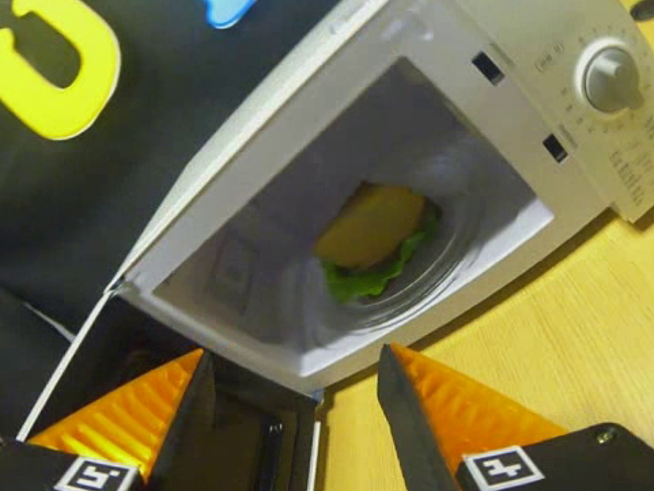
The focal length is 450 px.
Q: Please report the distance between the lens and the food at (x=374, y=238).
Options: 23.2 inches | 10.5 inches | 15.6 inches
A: 15.6 inches
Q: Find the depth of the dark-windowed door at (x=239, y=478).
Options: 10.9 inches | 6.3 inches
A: 10.9 inches
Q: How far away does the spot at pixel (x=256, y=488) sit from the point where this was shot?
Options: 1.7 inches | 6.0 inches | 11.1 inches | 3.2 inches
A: 11.1 inches
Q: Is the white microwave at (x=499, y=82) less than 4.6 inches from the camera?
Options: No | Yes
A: No
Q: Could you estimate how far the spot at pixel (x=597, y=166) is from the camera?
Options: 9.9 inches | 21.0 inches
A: 9.9 inches
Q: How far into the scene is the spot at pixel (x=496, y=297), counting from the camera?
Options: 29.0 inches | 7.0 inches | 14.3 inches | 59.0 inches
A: 14.3 inches
